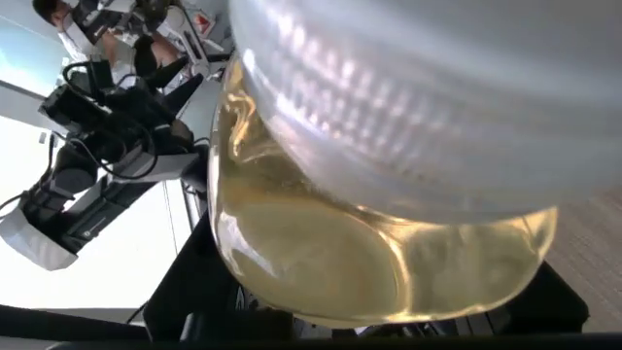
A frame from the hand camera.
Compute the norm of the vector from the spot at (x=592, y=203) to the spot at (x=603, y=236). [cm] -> 3.2 centimetres
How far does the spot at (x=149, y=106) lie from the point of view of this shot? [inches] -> 21.3 inches
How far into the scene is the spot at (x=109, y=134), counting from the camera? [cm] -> 52.3 centimetres
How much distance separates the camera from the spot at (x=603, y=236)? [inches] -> 11.7 inches
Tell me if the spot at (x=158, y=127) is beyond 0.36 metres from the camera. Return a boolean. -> true
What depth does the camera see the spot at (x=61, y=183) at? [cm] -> 53.0 centimetres
